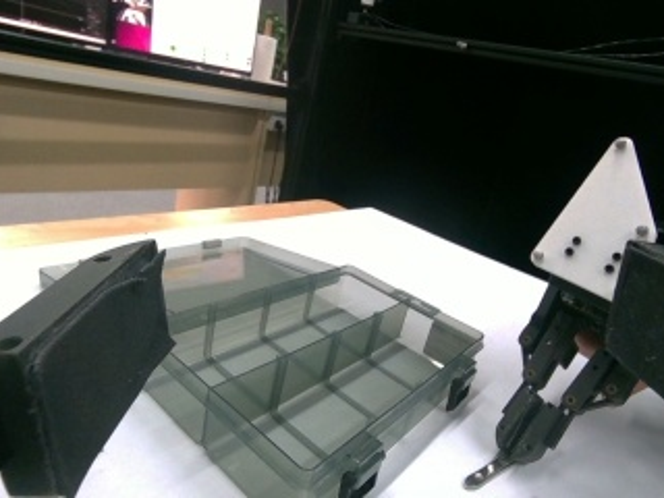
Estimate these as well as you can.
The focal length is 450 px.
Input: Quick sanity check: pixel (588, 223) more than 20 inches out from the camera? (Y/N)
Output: N
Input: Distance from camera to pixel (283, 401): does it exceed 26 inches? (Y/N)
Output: N
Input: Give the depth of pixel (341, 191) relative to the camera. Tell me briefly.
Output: Estimated at 66.8 inches.
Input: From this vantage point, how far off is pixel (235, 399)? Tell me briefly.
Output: 9.2 inches.
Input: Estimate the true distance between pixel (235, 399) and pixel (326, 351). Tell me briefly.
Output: Around 2.8 inches.
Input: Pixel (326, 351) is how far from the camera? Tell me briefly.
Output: Around 11.3 inches.
